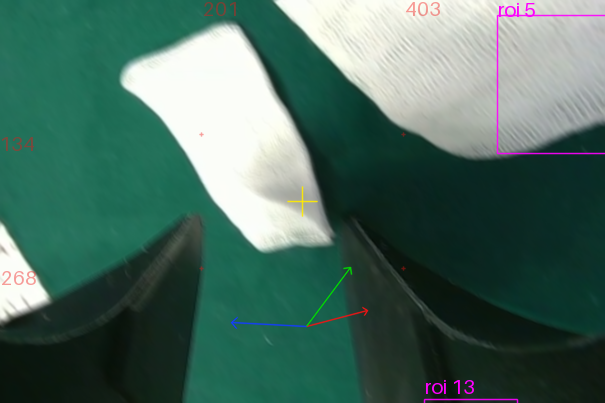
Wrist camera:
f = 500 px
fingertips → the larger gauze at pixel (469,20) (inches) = 3.2
